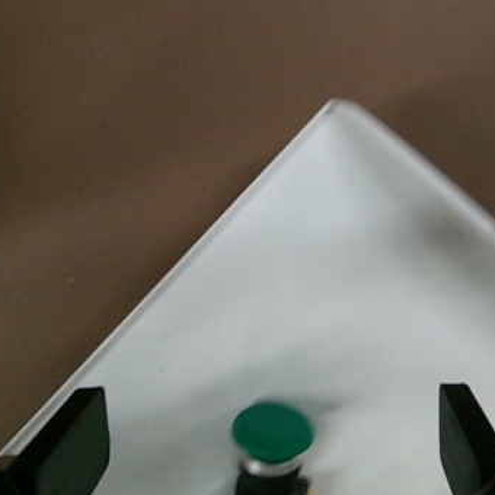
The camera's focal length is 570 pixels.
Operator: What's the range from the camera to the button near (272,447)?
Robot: 0.295 meters, roughly.
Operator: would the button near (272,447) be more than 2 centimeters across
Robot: yes
